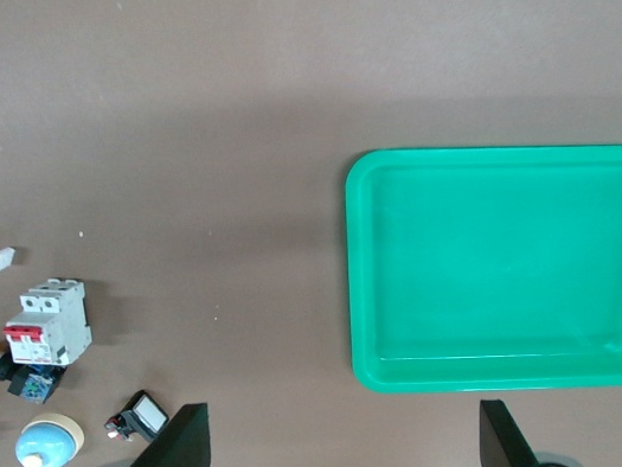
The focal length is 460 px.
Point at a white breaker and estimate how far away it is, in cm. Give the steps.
Position in the image: (49, 334)
Edge pixels: (40, 285), (52, 363)
Apparent span = √((52 − 40)² + (363 − 285)²) = 79 px
Actual span ≈ 7.9 cm
Distance from the camera = focal length × actual span / apparent span = 460 × 7.9 / 79 = 46.0 cm
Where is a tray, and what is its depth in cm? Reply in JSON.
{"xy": [510, 267], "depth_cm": 47.9}
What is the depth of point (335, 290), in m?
0.484
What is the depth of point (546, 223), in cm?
46.3
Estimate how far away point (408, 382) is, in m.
0.496
